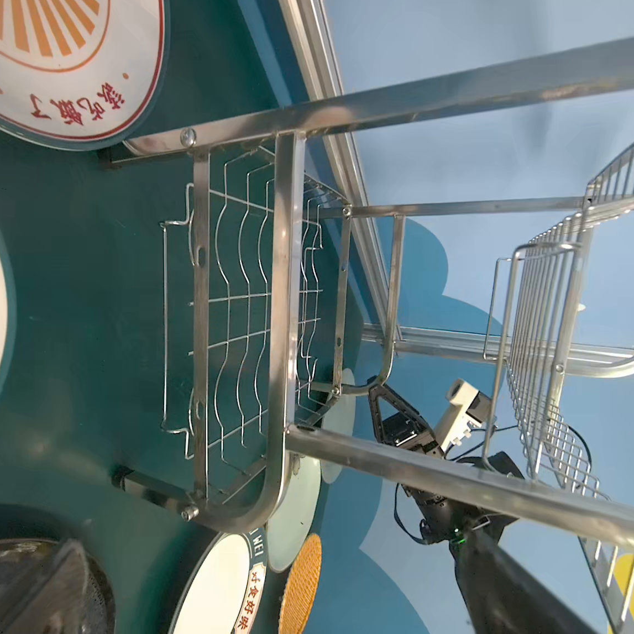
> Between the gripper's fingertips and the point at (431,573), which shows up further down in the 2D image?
The point at (431,573).
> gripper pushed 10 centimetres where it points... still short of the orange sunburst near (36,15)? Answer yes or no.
Yes.
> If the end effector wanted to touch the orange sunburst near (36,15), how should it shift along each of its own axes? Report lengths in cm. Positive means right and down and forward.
-13.1, -14.2, 19.4
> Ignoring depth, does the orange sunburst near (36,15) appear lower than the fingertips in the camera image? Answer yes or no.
No.
